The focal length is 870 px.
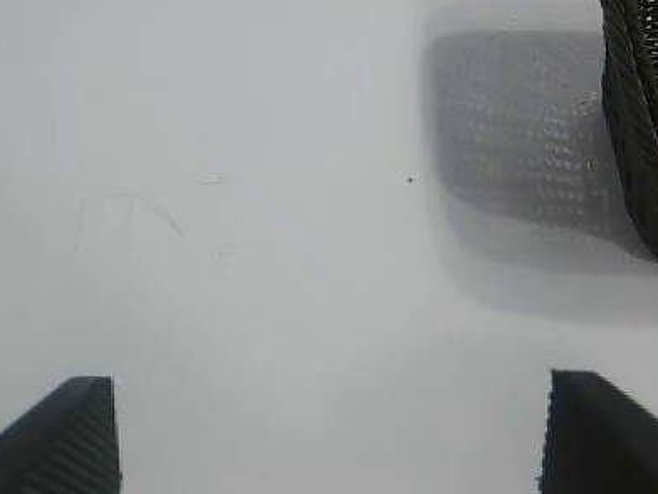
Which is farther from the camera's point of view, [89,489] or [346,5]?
[346,5]

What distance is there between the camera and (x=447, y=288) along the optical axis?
42.1 cm

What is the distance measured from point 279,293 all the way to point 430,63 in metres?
0.191

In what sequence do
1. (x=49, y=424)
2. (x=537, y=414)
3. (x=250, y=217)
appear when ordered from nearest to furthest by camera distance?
1. (x=49, y=424)
2. (x=537, y=414)
3. (x=250, y=217)

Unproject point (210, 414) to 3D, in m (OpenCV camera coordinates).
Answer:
(-0.051, 0.072, 0.378)

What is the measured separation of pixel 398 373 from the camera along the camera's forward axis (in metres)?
0.392

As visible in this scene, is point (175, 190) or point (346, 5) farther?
point (346, 5)

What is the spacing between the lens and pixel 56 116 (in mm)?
491

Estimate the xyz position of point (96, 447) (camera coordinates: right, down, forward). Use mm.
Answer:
(-29, 25, 111)

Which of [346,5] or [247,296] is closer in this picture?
[247,296]

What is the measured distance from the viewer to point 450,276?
0.426 m

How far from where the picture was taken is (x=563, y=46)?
535mm

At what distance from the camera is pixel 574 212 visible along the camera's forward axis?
1.484 feet

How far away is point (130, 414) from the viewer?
37.7cm

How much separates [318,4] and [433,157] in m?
0.148

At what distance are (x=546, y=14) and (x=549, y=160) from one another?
0.423 feet

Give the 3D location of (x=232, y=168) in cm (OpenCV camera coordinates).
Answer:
(-5.2, -4.2, 46.9)

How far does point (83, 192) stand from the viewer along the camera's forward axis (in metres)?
0.456

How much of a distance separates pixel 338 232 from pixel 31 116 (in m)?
0.191

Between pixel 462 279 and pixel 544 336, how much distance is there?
48mm

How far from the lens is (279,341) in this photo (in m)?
0.401

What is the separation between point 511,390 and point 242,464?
122 millimetres

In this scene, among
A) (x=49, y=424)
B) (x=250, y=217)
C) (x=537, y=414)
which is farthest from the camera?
(x=250, y=217)
